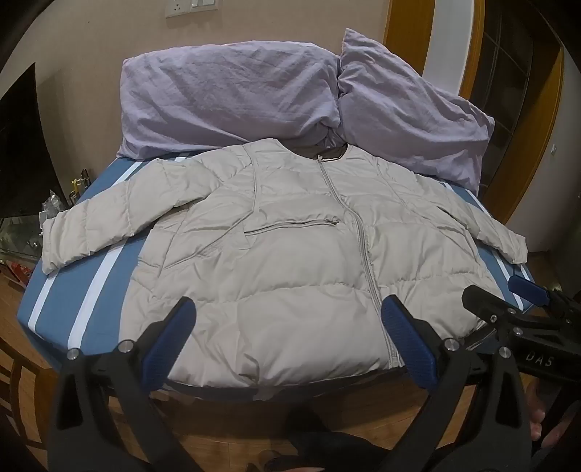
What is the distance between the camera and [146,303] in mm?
196

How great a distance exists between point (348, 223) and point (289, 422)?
2.527ft

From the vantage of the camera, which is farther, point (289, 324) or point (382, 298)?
point (382, 298)

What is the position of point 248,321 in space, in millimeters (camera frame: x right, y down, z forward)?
(-36, 76, 188)

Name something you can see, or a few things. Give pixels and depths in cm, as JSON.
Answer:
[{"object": "beige puffer jacket", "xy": [291, 236], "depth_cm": 26.5}]

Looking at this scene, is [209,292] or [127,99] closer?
[209,292]

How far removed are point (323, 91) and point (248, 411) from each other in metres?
1.116

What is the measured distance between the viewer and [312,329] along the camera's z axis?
179 mm

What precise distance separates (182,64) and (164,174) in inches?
12.58

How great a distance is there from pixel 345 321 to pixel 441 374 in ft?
0.456

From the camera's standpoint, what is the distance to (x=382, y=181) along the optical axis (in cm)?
46.8

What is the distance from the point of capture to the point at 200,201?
1.086ft

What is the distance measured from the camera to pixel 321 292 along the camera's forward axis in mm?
215

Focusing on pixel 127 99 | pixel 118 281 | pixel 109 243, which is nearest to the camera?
pixel 118 281

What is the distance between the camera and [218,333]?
0.612 ft

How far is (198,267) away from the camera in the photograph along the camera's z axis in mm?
239

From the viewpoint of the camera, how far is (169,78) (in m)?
0.394

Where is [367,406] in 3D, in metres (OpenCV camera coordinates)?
(0.331, 0.718, 0.702)
